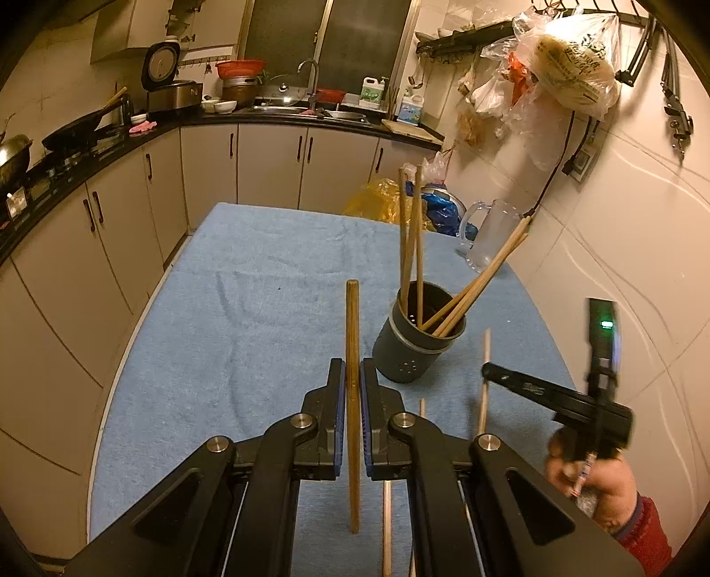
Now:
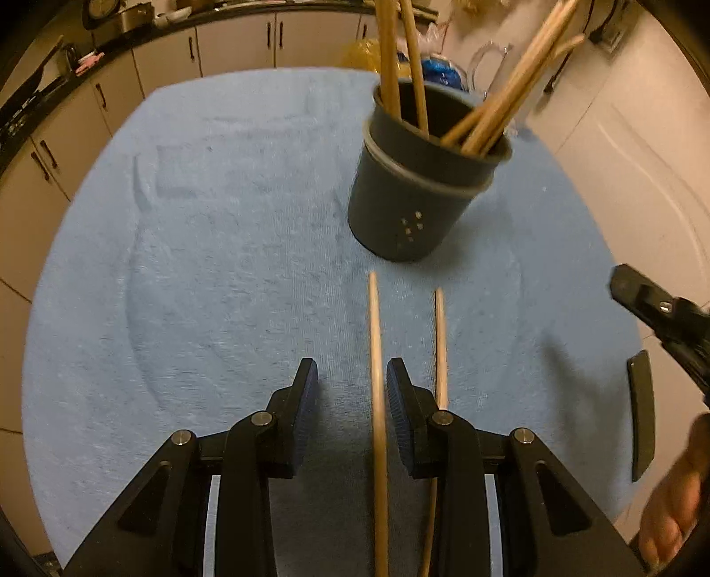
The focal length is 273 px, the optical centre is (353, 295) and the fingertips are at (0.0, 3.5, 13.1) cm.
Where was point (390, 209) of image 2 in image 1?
[398, 357]
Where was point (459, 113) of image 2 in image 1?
[442, 299]
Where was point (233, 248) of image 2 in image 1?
[306, 367]
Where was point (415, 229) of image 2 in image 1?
[411, 368]
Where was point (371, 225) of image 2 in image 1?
[386, 363]
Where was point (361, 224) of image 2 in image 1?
[380, 361]
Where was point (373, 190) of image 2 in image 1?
[389, 345]
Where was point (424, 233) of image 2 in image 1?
[415, 369]
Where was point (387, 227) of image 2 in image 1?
[395, 365]
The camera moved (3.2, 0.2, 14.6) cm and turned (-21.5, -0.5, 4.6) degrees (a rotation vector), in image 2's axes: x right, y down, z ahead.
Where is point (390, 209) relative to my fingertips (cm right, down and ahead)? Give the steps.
Match in image 1: (398, 357)
Lens distortion: too large to triangulate
Depth by eye ~ 15.1 cm
Right of the camera ~ 2.2 cm
Down from the camera ~ -5.0 cm
Offset = (right, down, depth) - fingertips = (2.2, -5.0, 15.1) - (0.0, 3.5, 13.1) = (2.2, -8.5, 2.0) cm
Between the fingers? no
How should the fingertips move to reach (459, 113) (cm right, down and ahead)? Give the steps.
Match in image 1: (442, 299)
Lens distortion: too large to triangulate
Depth by eye ~ 13.8 cm
Right of the camera ~ 6.9 cm
Down from the camera ~ -11.8 cm
Offset = (right, down, depth) - fingertips = (6.9, -11.8, 13.8) - (0.0, 3.5, 13.1) = (6.9, -15.3, 0.7) cm
Between the fingers? no
